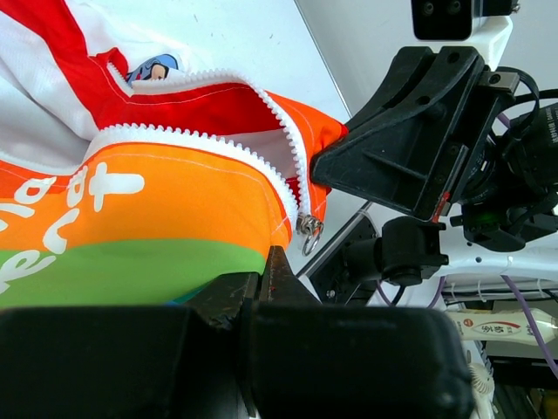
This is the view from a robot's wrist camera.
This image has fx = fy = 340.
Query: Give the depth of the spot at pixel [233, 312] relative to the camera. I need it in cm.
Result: 7.5 cm
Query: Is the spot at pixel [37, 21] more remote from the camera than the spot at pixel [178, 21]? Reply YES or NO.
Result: NO
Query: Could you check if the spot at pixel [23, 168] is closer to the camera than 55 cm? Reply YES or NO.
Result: YES
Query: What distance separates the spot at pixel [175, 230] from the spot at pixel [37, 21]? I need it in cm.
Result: 28.9 cm
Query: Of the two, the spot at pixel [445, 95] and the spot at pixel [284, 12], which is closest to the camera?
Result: The spot at pixel [445, 95]
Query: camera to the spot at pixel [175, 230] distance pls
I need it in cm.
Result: 11.5 cm
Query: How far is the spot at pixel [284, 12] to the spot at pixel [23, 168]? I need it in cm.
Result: 51.7 cm
